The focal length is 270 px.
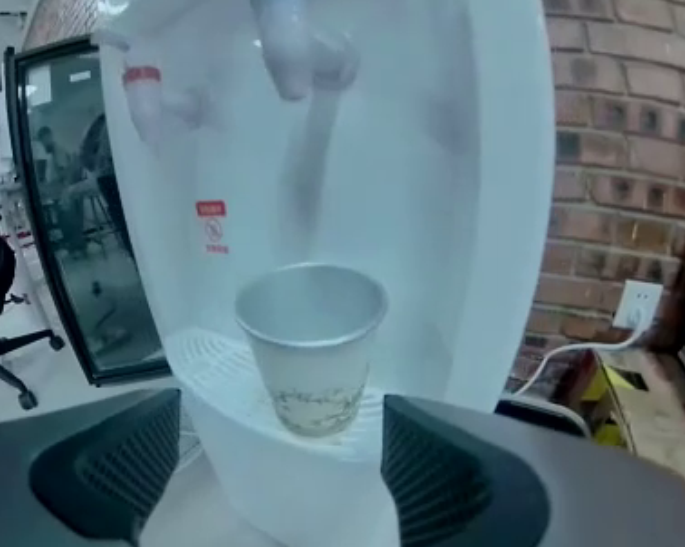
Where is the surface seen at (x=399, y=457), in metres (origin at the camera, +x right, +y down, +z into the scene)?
(0.020, 0.057, 0.078)

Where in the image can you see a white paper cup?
(314,346)

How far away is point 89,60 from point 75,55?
0.045 meters

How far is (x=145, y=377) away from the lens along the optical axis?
674 mm

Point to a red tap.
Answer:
(144, 87)

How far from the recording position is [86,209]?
1.645ft

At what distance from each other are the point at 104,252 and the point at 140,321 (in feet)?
0.757

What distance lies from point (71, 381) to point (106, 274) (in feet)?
1.613

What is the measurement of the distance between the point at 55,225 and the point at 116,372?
0.477 m

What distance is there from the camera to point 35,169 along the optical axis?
15.49 inches

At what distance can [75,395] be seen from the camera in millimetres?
590

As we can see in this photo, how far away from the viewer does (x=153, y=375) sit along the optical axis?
68.4 cm

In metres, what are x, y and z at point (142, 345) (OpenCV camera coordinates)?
(-0.597, 0.227, 0.678)

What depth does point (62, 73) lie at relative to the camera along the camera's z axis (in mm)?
361

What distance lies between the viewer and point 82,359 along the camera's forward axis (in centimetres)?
56.6

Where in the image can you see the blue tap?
(290, 11)

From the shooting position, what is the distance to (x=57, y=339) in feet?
2.458
